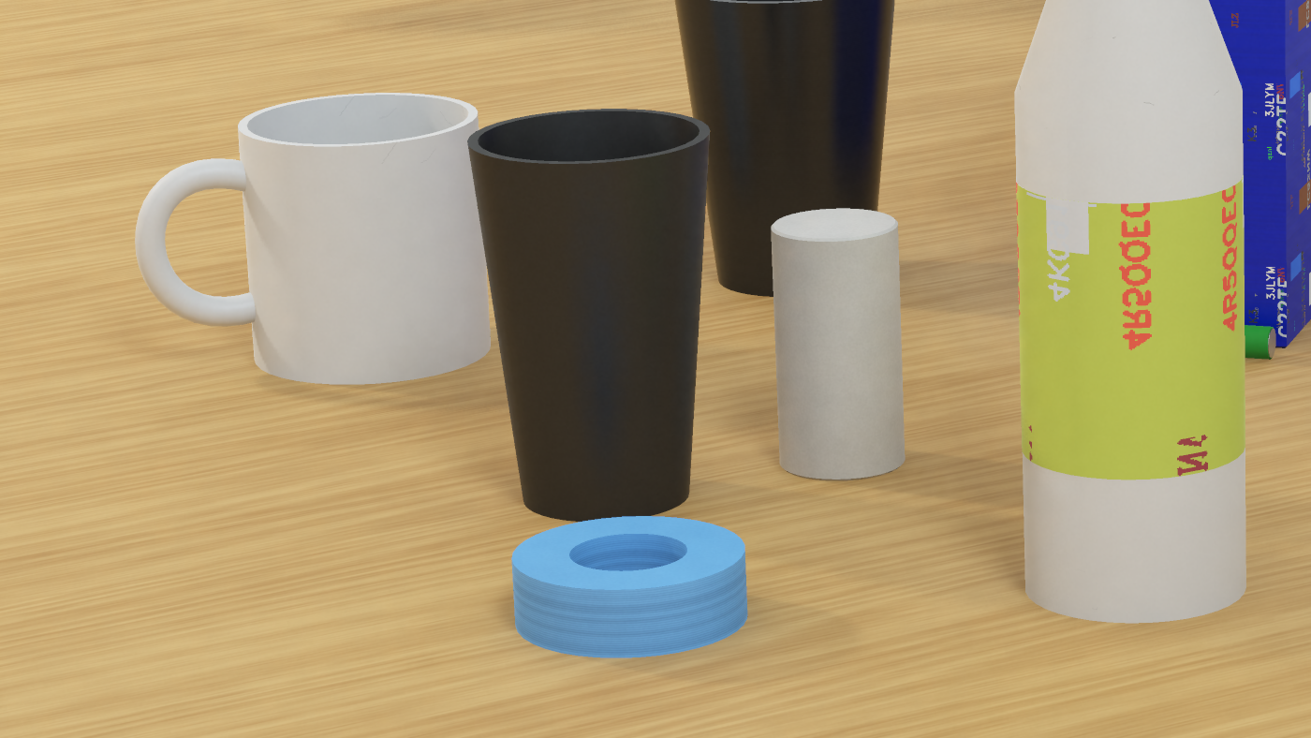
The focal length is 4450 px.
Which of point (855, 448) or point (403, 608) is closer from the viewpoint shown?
point (403, 608)

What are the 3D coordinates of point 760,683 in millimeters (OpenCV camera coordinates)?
(27, 81, 1153)

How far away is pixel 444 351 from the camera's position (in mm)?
1448

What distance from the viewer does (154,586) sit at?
1.25 m

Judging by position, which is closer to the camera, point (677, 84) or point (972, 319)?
point (972, 319)

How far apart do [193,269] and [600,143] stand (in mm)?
318

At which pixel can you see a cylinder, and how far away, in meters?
(838, 344), 1.306 meters

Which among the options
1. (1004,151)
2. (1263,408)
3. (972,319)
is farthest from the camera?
(1004,151)

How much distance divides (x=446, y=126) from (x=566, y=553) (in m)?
0.31

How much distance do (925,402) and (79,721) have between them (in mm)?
348

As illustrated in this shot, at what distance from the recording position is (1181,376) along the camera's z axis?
1168 mm

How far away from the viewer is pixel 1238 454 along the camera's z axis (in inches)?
46.81

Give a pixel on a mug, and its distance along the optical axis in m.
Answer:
(344,239), 1.428 m

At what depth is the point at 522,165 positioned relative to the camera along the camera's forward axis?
4.120 ft

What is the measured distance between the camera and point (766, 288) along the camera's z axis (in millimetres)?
1523

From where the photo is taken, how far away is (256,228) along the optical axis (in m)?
1.45

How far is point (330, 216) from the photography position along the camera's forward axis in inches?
56.16

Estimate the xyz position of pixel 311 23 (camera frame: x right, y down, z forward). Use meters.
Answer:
(-0.156, -0.156, 2.017)

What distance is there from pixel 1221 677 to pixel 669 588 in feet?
0.48
